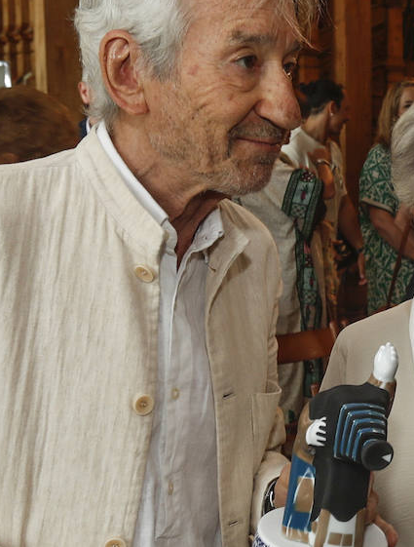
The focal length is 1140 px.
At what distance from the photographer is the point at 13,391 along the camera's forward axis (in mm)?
1227

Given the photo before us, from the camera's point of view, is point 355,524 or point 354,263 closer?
point 355,524

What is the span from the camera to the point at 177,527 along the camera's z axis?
4.36 feet

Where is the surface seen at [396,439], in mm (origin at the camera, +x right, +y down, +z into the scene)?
(277, 241, 1634)

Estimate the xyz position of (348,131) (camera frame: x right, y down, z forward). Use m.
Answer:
(0.91, -0.91, 7.35)

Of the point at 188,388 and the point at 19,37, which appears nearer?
the point at 188,388

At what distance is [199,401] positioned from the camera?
137cm

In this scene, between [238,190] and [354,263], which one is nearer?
[238,190]

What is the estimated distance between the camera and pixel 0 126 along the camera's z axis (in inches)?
120

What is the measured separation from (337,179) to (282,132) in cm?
390

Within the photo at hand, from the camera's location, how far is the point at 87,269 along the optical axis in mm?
1292

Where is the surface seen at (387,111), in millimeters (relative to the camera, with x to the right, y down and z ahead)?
(782, -698, 4956)

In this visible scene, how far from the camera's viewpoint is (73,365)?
127 centimetres

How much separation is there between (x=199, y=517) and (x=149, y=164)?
423 mm

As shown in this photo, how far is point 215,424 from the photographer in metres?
1.37

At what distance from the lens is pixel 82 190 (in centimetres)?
133

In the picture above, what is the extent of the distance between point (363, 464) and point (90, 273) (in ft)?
1.29

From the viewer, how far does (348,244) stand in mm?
5476

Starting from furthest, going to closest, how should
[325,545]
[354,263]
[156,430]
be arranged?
[354,263], [156,430], [325,545]

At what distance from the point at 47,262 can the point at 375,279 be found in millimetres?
3803

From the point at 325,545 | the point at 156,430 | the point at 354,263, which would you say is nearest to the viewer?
the point at 325,545

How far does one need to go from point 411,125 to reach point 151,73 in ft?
1.91

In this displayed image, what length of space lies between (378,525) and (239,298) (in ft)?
1.17
